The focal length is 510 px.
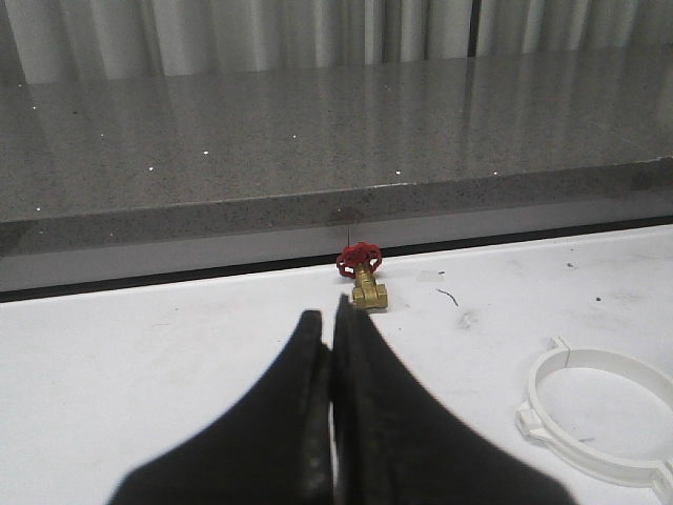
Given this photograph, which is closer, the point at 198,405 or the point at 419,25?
the point at 198,405

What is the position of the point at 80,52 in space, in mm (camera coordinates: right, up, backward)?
(-521, 359, -1054)

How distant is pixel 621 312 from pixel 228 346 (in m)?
0.392

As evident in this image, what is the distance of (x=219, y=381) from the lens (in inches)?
17.96

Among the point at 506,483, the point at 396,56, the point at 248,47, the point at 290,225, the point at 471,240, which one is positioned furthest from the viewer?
the point at 396,56

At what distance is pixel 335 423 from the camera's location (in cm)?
10.2

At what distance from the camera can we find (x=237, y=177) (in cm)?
61.2

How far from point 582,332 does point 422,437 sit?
1.599ft

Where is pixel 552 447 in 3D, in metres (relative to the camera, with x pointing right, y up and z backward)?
(0.159, -0.161, -0.385)

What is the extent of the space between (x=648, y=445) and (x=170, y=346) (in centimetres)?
41.0

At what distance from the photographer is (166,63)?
1064 mm

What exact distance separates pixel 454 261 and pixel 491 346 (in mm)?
147

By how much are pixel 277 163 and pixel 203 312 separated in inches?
8.25

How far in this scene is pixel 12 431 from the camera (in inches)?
16.28

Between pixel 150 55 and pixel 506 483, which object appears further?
pixel 150 55

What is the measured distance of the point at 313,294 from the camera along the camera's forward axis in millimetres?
564

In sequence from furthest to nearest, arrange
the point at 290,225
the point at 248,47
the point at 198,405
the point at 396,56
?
the point at 396,56
the point at 248,47
the point at 290,225
the point at 198,405

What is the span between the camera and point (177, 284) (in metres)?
0.586

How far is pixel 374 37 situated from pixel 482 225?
0.625 metres

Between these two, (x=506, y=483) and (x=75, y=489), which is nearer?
(x=506, y=483)

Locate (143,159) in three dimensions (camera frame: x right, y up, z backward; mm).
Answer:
(-251, 90, -672)

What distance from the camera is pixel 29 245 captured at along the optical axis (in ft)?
1.789

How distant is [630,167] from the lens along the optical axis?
24.01 inches
